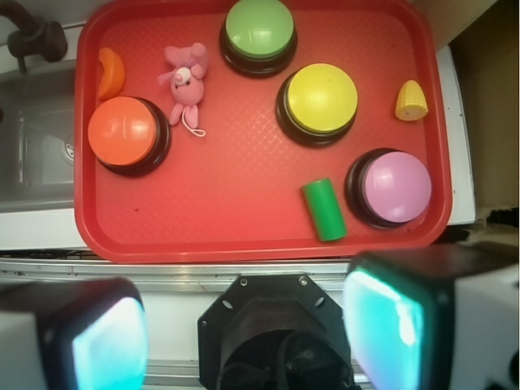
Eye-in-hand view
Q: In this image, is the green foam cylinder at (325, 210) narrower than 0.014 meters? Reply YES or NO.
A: NO
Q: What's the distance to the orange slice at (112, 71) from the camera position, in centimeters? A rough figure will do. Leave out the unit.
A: 28
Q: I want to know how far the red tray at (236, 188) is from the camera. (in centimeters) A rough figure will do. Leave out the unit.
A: 29
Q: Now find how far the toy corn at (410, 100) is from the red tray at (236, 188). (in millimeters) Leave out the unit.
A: 212
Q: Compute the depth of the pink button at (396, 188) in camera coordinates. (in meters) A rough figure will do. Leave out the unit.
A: 0.27
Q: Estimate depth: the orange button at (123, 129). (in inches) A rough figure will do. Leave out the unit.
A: 10
